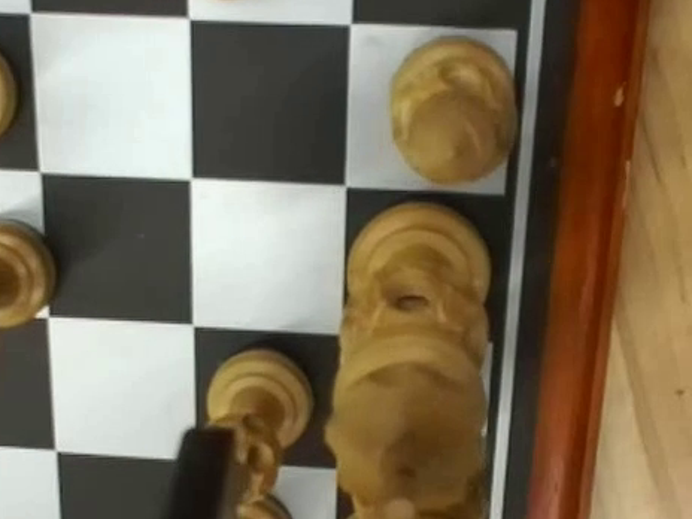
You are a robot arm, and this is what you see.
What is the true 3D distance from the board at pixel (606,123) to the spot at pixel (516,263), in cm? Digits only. 4.0
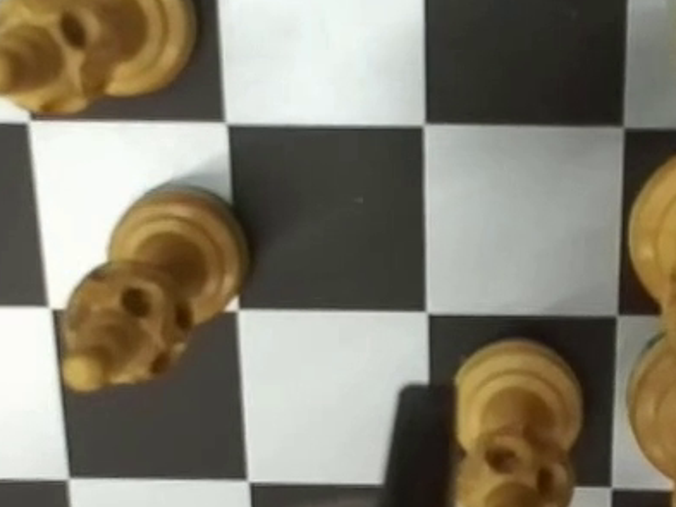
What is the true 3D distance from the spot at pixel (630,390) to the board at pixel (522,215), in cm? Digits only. 4.3
